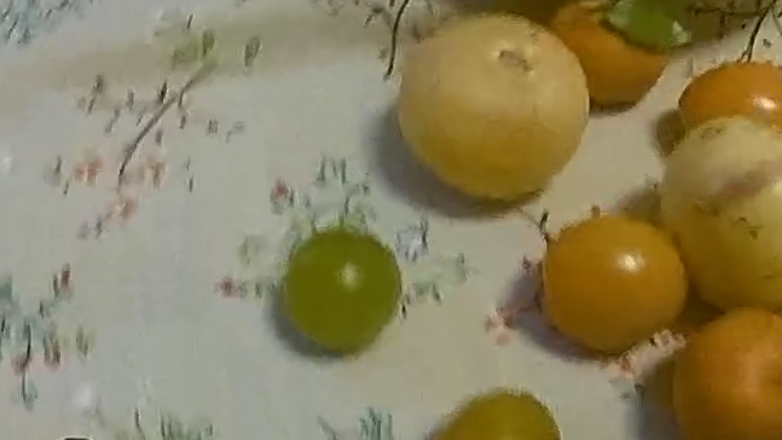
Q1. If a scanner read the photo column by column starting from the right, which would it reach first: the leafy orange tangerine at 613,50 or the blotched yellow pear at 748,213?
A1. the blotched yellow pear

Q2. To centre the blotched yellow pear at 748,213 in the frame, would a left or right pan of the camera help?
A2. right

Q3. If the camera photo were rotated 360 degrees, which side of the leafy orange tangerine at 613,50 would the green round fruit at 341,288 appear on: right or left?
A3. left

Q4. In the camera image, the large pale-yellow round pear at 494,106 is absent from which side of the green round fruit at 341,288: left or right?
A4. left

